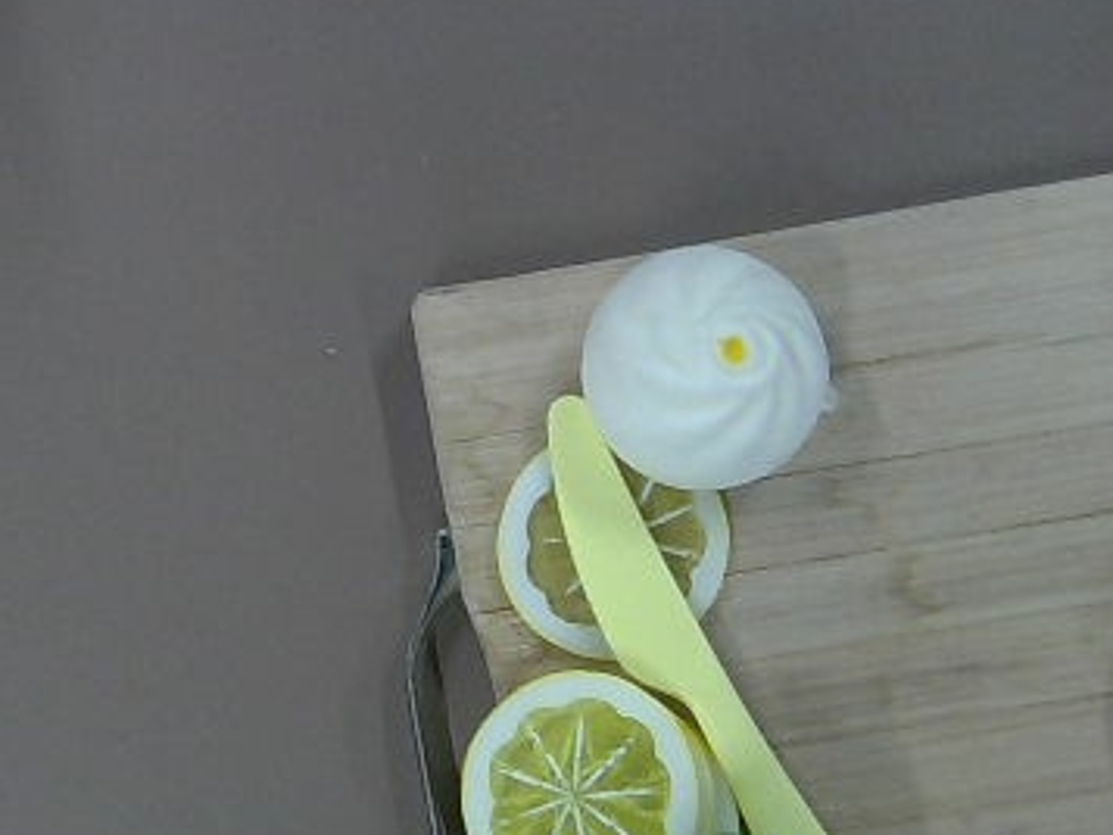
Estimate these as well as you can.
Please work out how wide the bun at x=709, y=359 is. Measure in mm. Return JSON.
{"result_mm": 58}
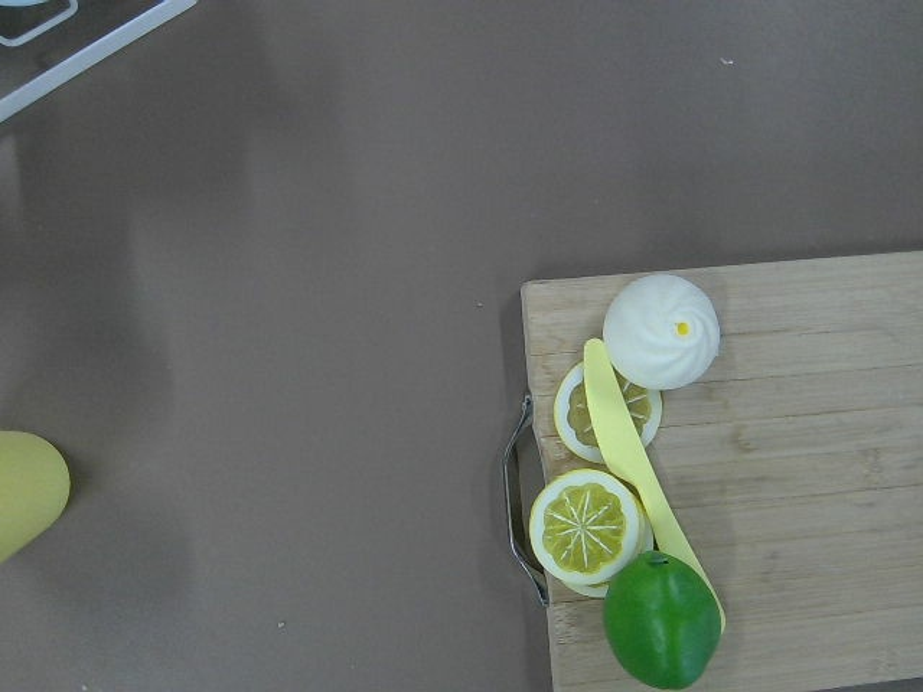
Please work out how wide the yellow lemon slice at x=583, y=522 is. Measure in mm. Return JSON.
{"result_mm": 60}
